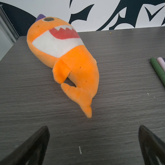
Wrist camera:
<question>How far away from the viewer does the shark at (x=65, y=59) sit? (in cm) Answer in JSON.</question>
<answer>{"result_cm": 18.5}</answer>
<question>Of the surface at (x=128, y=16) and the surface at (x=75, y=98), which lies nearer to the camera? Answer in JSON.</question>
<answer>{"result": "surface at (x=75, y=98)"}</answer>
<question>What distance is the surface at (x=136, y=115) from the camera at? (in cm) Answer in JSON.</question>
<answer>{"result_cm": 15.9}</answer>
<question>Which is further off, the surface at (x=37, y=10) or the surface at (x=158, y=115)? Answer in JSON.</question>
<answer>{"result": "surface at (x=37, y=10)"}</answer>
